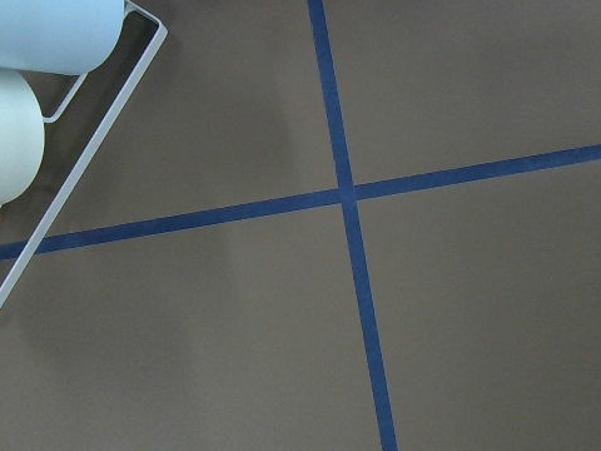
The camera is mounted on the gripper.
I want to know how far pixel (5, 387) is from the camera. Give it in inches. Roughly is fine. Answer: Depth: 15 in.
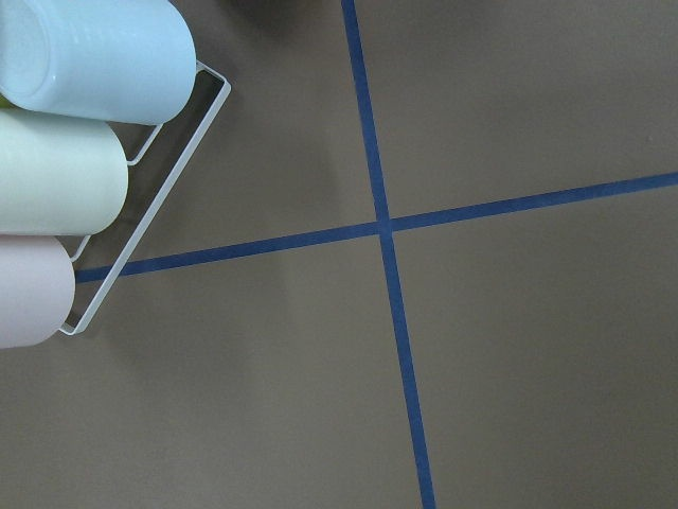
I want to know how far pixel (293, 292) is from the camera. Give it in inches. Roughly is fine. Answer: Depth: 15 in.
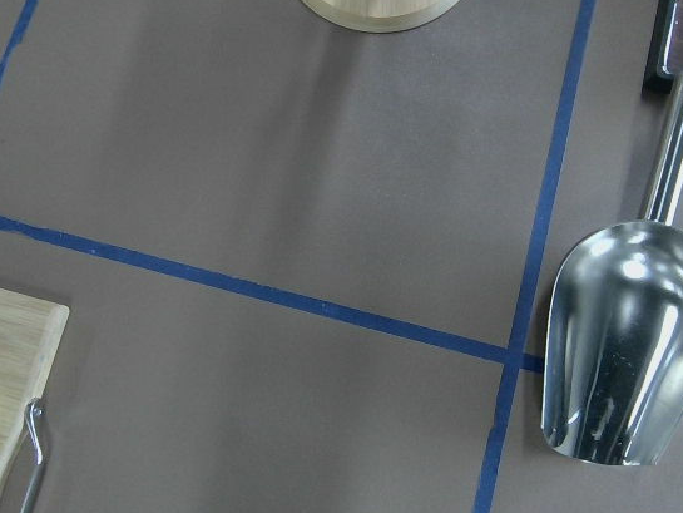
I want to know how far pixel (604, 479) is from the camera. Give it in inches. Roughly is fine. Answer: Depth: 14 in.
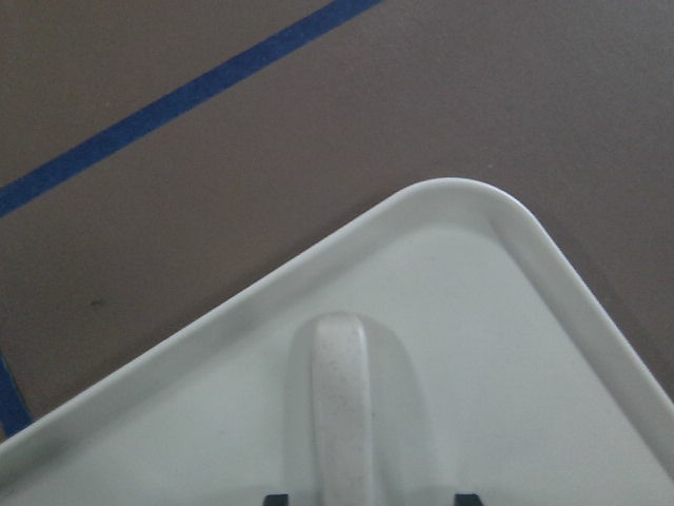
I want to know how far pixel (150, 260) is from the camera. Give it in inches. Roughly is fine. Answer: Depth: 7 in.
